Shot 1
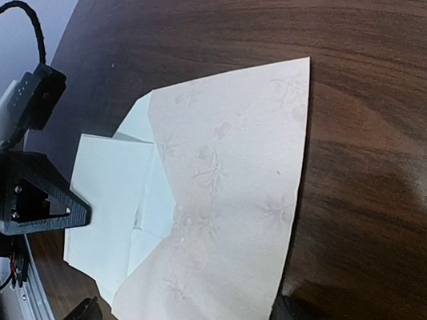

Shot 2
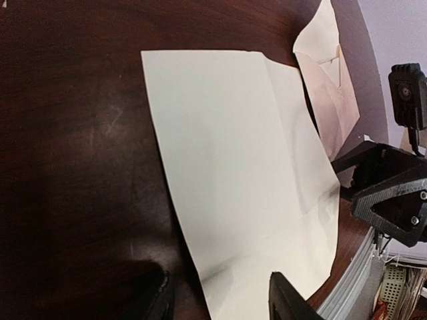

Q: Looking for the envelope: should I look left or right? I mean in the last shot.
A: right
